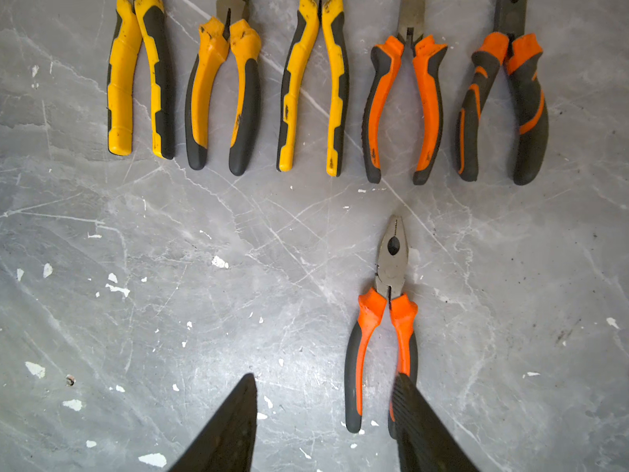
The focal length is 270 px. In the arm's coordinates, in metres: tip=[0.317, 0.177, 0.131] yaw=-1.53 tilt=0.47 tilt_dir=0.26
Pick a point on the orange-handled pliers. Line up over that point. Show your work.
Orange-handled pliers: pixel (386, 294)
Going straight down, the gripper lands at: (337, 302)
Error right in the image ~ 0.037 m
Error up in the image ~ 0.010 m
Image right, in the arm's axes = (cos(yaw), sin(yaw)) = (cos(-1.53), sin(-1.53)) = (0.041, -0.999)
Image up, in the arm's axes = (-sin(yaw), cos(yaw)) = (0.999, 0.041)
Move = error right * image right + error up * image up = 0.037 * (0.041, -0.999) + 0.010 * (0.999, 0.041) = (0.012, -0.037) m
Target = tip + move = (0.317, 0.177) + (0.012, -0.037) = (0.329, 0.140) m
Distance to move = sqrt(0.012**2 + (-0.037)**2) = 0.039 m
Already lined up (within 0.02 m)? 0.039 >= 0.02, so no
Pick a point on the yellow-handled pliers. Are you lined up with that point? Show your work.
Yellow-handled pliers: pixel (142, 22)
Going straight down, the gripper lands at: (337, 302)
Error right in the image ~ -0.154 m
Error up in the image ~ 0.207 m
Image right, in the arm's axes = (cos(yaw), sin(yaw)) = (cos(-1.53), sin(-1.53)) = (0.041, -0.999)
Image up, in the arm's axes = (-sin(yaw), cos(yaw)) = (0.999, 0.041)
Move = error right * image right + error up * image up = -0.154 * (0.041, -0.999) + 0.207 * (0.999, 0.041) = (0.200, 0.162) m
Target = tip + move = (0.317, 0.177) + (0.200, 0.162) = (0.517, 0.339) m
Distance to move = sqrt(0.200**2 + 0.162**2) = 0.257 m
Lined up (within 0.02 m)? 0.257 >= 0.02, so no
